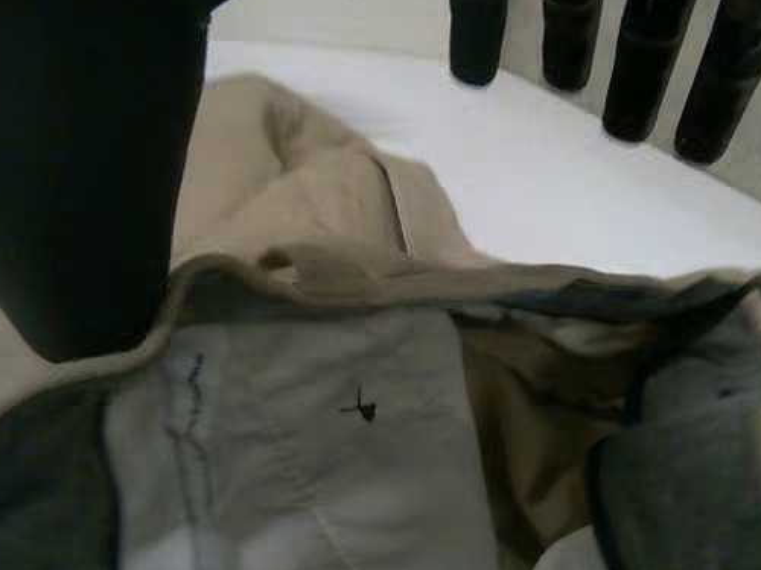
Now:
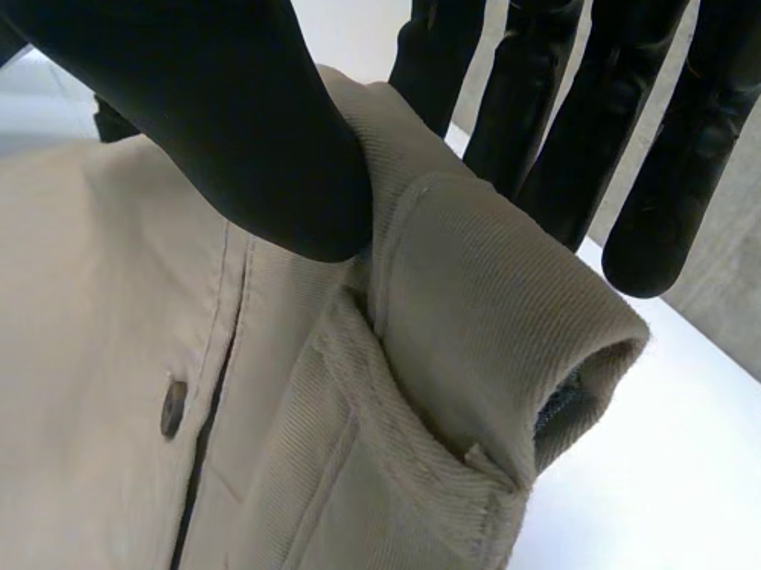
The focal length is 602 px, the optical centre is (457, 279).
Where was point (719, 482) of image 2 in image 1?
out of view
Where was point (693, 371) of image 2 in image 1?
out of view
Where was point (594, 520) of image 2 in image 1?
out of view
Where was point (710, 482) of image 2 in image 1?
out of view
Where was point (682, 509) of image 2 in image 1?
out of view
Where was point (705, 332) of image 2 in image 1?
out of view
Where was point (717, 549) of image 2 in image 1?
out of view
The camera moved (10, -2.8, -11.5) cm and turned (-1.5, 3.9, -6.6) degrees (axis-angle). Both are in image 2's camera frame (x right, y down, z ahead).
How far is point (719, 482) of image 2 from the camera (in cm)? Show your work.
Same point in image 1: out of view, so can't triangulate
Estimated depth: about 48.6 cm
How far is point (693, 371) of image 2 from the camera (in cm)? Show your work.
Same point in image 1: out of view, so can't triangulate
Estimated depth: about 62.0 cm
